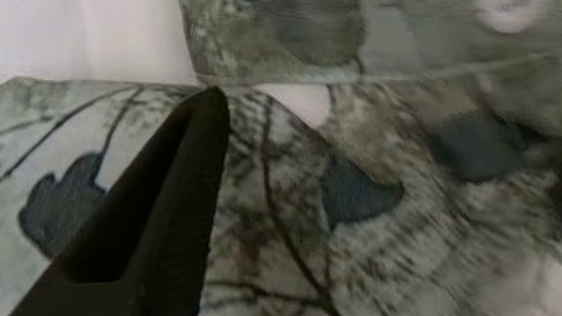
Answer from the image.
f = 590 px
**how far away is the spot at x=246, y=153 from the spot at x=499, y=281
(Unit: cm)**
7.4 cm.

**Depth of the spot at x=298, y=182 from the viewer (cm)?**
15.5 cm.

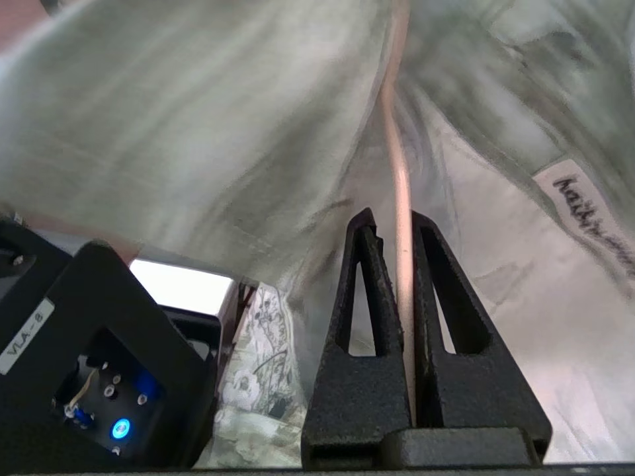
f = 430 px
**how far away is the spot at x=227, y=388 from the spot at x=10, y=319
(Unit: cm)**
23.6 cm.

**Depth of the spot at x=277, y=410 from the viewer (cm)?**
40.0 cm.

